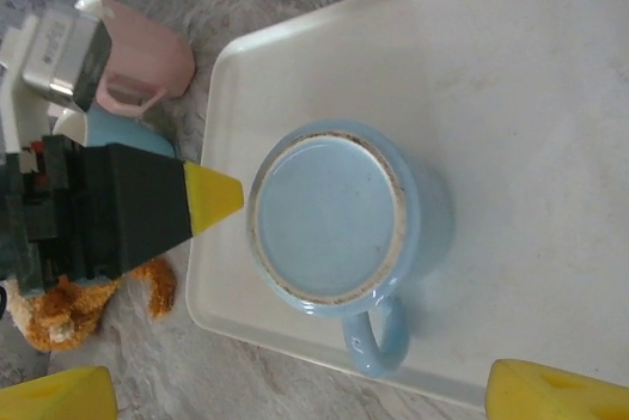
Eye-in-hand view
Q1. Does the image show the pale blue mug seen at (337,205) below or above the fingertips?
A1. above

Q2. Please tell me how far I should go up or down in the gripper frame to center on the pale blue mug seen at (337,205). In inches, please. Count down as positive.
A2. 1.1

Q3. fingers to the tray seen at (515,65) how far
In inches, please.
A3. 10.0

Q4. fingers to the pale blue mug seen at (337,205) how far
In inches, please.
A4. 5.8

